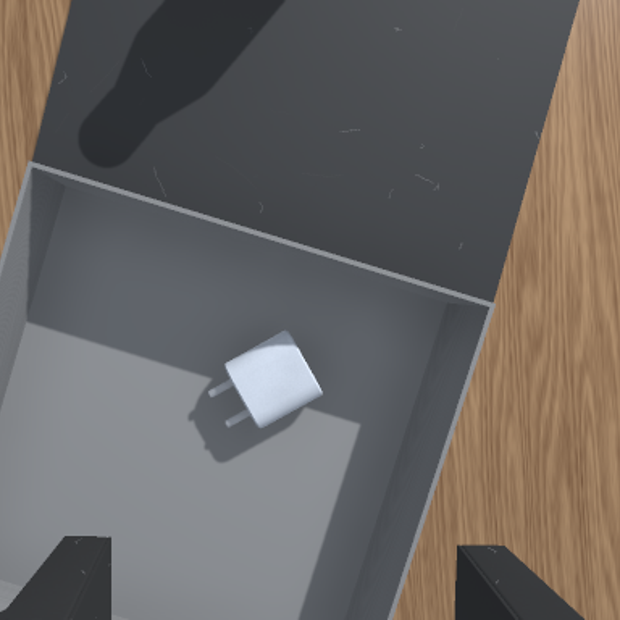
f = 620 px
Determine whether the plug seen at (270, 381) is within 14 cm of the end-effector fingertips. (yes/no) no
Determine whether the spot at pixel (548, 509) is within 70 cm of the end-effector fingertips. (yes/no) yes
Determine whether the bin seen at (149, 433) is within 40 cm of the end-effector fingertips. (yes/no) yes
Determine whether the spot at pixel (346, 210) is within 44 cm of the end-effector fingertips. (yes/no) yes
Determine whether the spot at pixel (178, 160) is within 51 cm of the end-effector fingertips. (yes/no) yes
